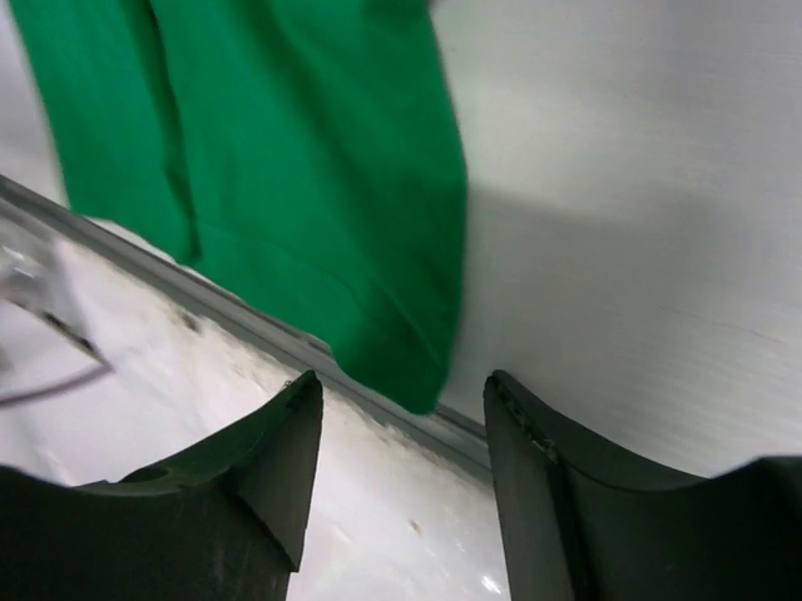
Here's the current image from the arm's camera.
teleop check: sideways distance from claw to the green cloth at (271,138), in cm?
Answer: Roughly 3.9 centimeters to the left.
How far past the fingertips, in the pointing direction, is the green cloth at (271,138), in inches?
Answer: Approximately 2.2 inches.
